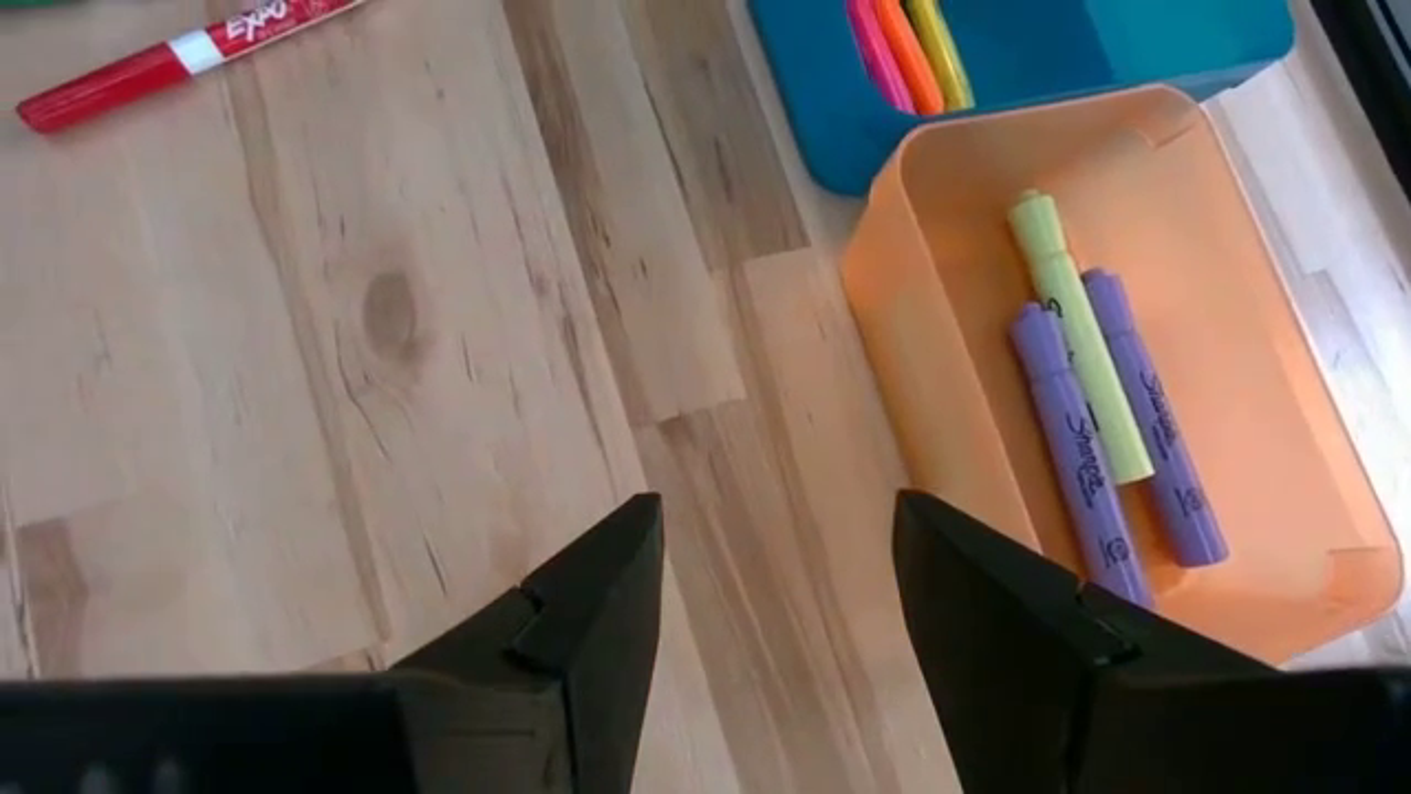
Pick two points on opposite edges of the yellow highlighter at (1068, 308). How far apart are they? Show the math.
Physical span ≈ 11.8 cm
Endpoints: (1026, 196), (1133, 481)
Span in pixels = √((1133 − 1026)² + (481 − 196)²) = 304 px
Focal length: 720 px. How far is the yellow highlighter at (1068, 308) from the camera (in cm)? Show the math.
Distance from the camera = focal length × physical span ÷ span in pixels = 720 × 11.8 ÷ 304 = 27.9 cm
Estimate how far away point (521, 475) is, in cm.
23.7
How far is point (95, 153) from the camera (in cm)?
23.0
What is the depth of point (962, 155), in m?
0.24
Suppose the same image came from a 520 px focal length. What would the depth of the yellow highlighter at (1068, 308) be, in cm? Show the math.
Distance from the camera = focal length × physical span ÷ span in pixels = 520 × 11.8 ÷ 304 = 20.2 cm
